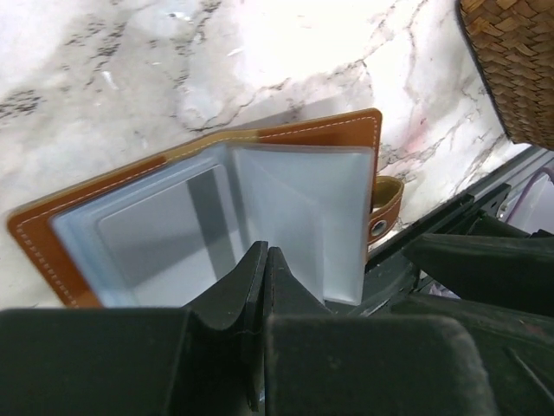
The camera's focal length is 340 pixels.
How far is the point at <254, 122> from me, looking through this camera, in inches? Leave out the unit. 6.3
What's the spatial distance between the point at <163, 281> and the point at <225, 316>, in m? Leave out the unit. 0.089
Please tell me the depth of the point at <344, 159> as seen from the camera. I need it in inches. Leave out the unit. 6.0
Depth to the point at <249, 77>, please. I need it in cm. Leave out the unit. 14.8
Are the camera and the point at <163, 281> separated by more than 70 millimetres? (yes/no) yes
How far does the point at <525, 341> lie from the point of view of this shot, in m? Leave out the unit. 0.102
